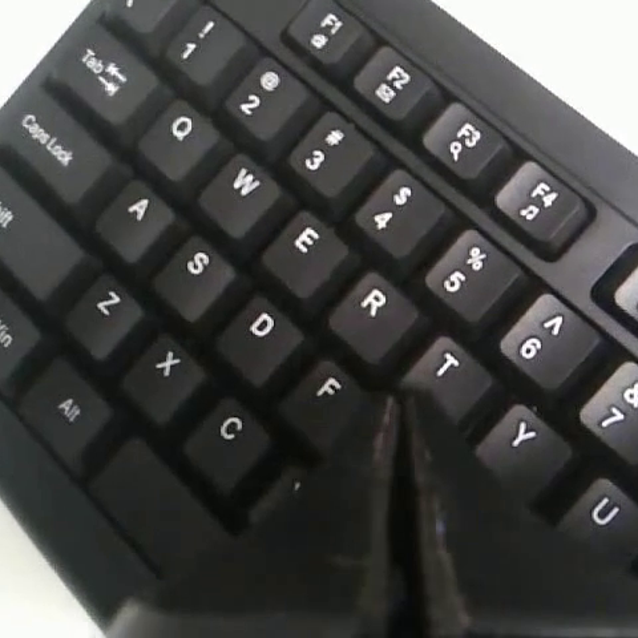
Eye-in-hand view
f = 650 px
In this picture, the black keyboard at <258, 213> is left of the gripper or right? left
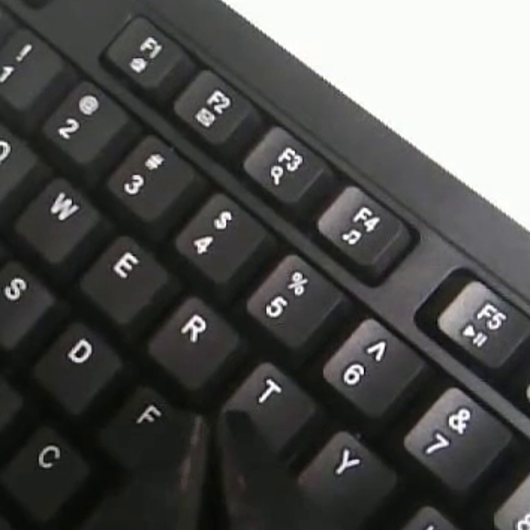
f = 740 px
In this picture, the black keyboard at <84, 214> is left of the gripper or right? left
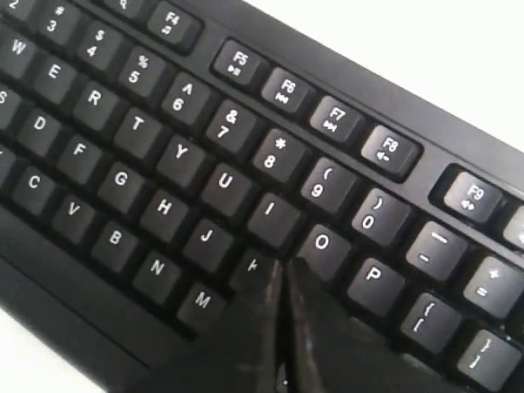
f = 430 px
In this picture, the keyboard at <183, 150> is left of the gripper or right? left
